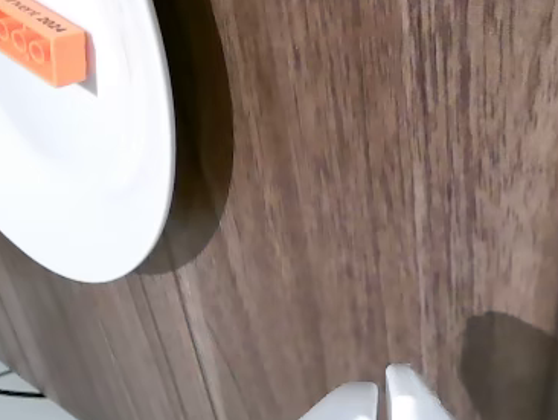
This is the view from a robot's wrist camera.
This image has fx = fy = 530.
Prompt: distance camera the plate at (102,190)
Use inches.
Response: 8 inches.

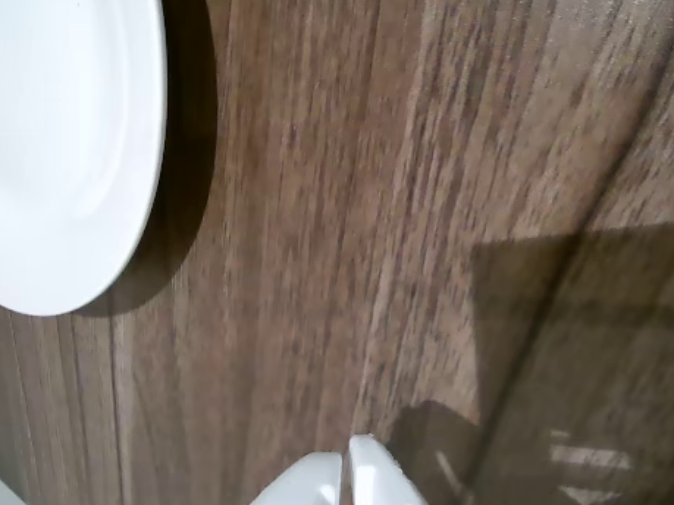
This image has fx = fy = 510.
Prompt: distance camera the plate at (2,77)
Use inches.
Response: 7 inches.

